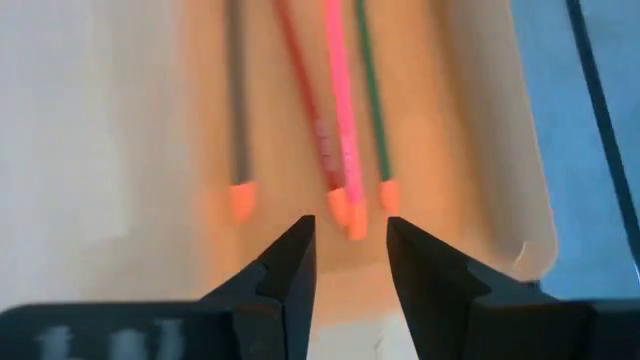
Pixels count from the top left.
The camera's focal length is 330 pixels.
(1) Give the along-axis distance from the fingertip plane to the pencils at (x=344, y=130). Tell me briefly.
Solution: Still 12.8 cm.
